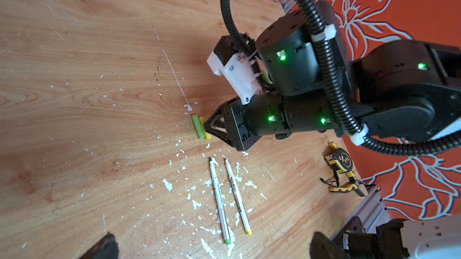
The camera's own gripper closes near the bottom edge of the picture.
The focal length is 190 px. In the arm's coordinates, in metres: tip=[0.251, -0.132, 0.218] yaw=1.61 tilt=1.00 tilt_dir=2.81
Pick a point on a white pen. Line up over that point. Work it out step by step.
White pen: pixel (228, 166)
Spot straight below the gripper: (130, 235)
Gap right in the image: about 0.157 m
Gap up in the image: about 0.108 m
Image right, in the arm's axes = (cos(yaw), sin(yaw)) = (cos(1.61), sin(1.61)) = (-0.039, 0.999)
Image up, in the arm's axes = (-sin(yaw), cos(yaw)) = (-0.999, -0.039)
Move = gap right * image right + gap up * image up = 0.157 * (-0.039, 0.999) + 0.108 * (-0.999, -0.039) = (-0.114, 0.153) m
Goal = tip + move = (0.251, -0.132) + (-0.114, 0.153) = (0.137, 0.021) m
Length of the move = sqrt((-0.114)^2 + 0.153^2) = 0.191 m
Lined up to begin with (within 0.02 m)? 0.191 >= 0.02, so no
